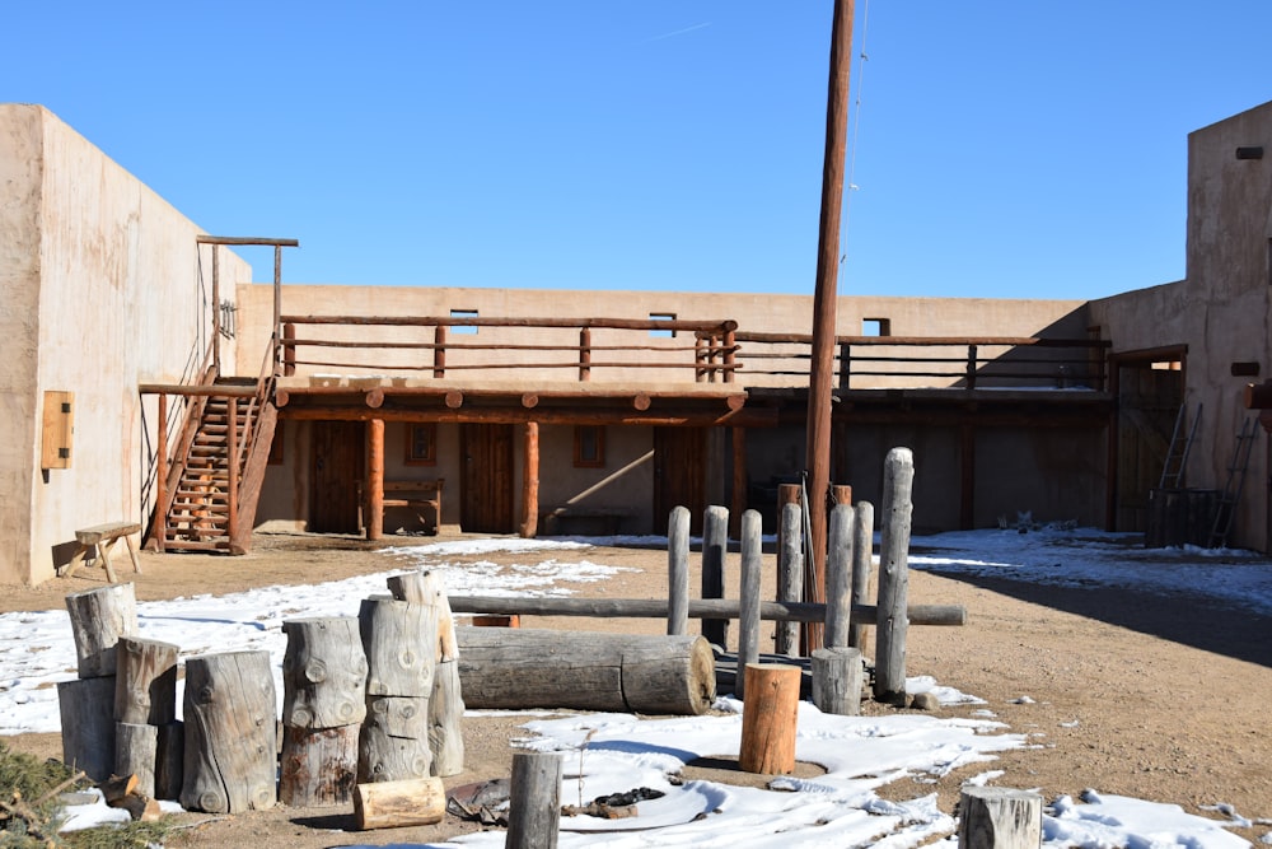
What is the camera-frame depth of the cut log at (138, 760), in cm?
608.2
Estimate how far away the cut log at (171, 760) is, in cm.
614.5
